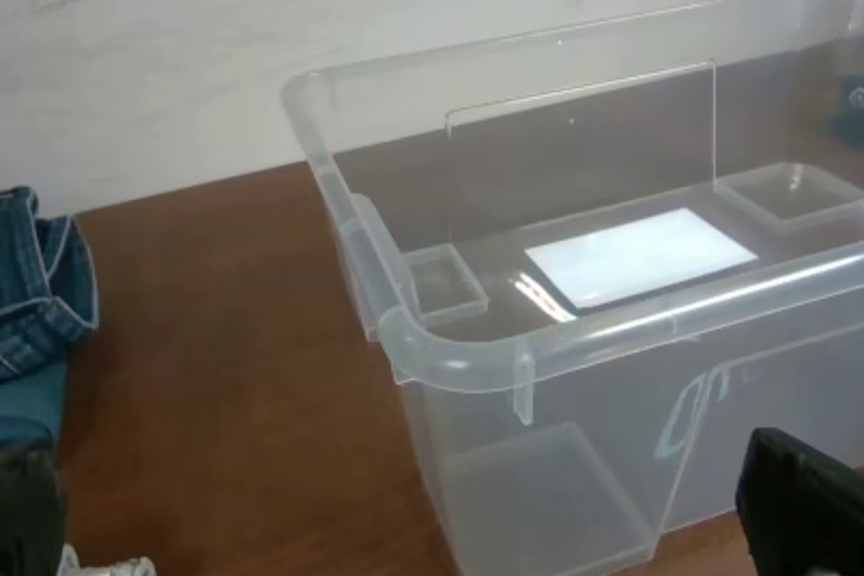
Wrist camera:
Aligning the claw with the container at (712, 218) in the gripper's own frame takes 8.1 inches right and 5.2 inches down.
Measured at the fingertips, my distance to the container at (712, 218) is 16.9 inches.
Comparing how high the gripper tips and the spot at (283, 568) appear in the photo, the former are higher.
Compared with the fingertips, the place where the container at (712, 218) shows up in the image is higher.
